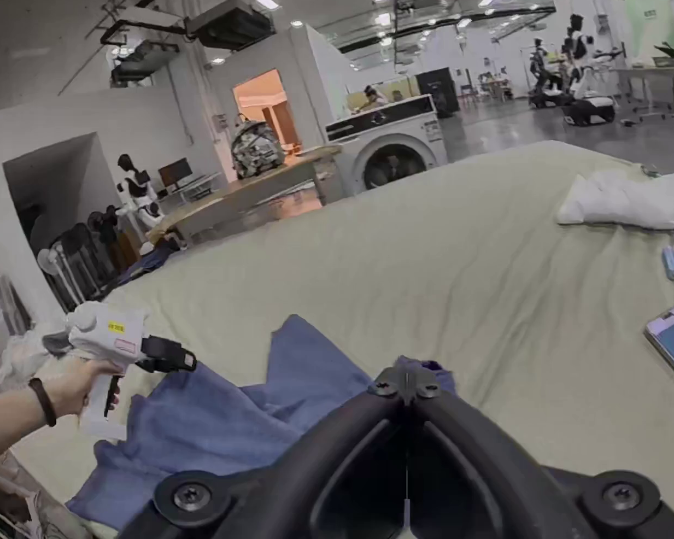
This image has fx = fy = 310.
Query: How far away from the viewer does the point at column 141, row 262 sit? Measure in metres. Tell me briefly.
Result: The point at column 141, row 262 has a depth from the camera of 1.343 m.
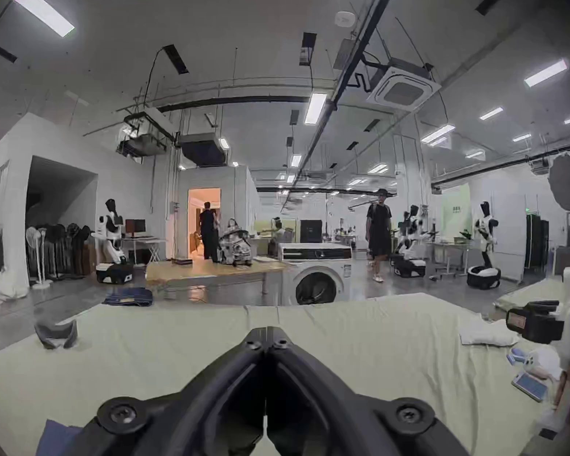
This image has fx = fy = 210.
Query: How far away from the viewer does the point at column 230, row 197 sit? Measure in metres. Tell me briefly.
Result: The point at column 230, row 197 has a depth from the camera of 6.455 m.
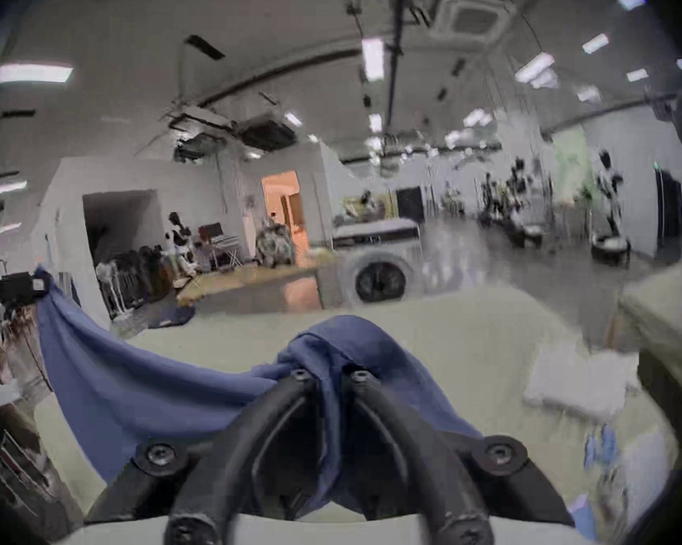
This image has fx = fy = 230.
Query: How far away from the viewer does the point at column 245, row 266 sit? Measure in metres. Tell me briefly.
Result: The point at column 245, row 266 has a depth from the camera of 1.591 m.
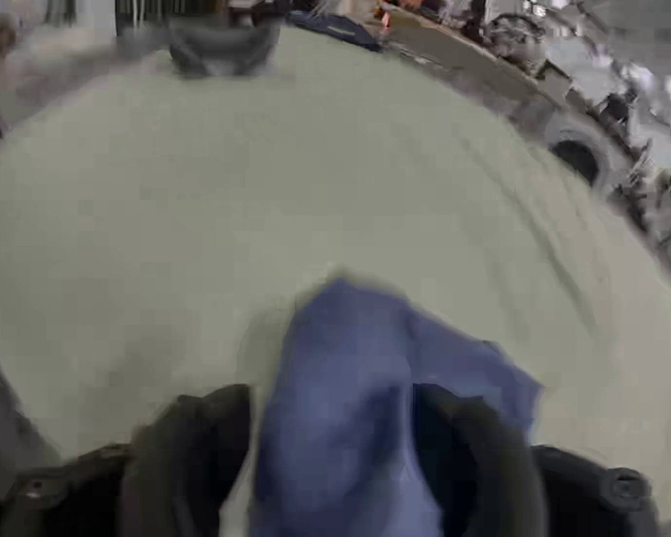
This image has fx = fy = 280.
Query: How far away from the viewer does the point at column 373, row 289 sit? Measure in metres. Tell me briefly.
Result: The point at column 373, row 289 has a depth from the camera of 0.219 m.
